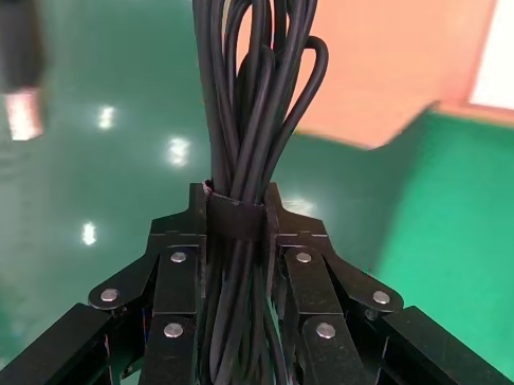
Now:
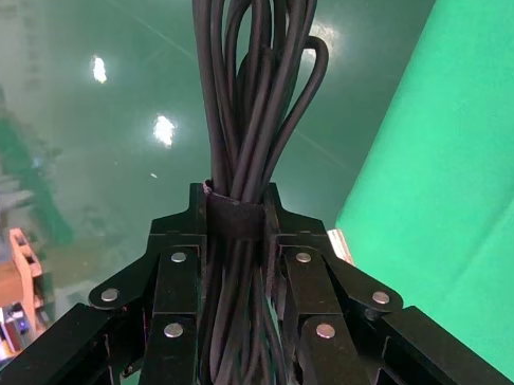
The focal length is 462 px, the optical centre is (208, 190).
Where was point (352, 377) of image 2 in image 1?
on the gripper
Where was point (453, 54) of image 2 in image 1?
hidden
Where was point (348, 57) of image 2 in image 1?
hidden
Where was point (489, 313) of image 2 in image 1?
out of view
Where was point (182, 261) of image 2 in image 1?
on the gripper
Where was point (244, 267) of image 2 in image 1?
moved
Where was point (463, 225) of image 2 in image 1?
out of view
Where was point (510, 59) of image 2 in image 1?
hidden
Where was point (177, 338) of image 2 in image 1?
on the gripper
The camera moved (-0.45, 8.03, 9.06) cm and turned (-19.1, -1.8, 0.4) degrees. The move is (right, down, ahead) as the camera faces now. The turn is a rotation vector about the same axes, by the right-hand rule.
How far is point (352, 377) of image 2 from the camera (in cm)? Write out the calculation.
In image 1: it moves with the camera, so can't triangulate
Depth by eye ~ 8.4 cm
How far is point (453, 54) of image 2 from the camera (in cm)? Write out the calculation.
In image 1: hidden, so can't triangulate
Depth by eye ~ 33.2 cm
